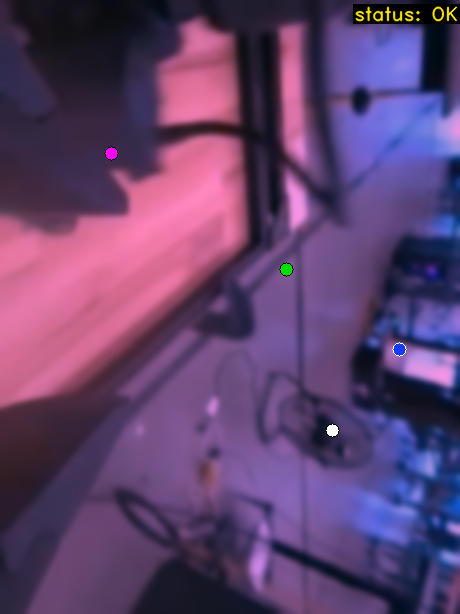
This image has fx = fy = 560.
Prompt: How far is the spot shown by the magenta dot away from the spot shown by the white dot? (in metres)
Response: 3.04

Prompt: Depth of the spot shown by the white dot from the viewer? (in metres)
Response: 3.10

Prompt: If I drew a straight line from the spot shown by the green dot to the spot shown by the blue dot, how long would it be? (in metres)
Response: 2.18

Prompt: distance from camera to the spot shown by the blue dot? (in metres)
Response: 4.85

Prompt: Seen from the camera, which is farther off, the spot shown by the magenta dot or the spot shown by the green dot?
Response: spot shown by the green dot

